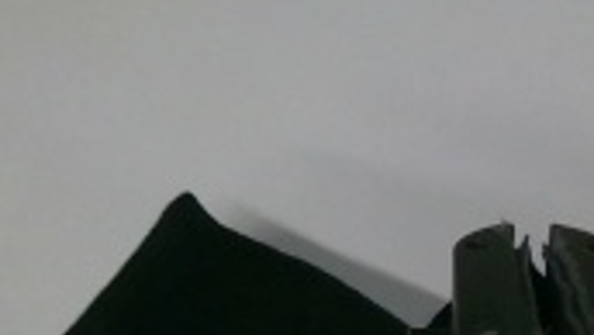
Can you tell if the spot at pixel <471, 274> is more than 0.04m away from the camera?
Yes
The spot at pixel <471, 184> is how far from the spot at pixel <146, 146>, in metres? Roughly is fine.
0.12m
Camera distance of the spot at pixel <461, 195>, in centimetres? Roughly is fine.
21cm
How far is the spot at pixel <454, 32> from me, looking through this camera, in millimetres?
255mm
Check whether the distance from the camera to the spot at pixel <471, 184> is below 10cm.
No
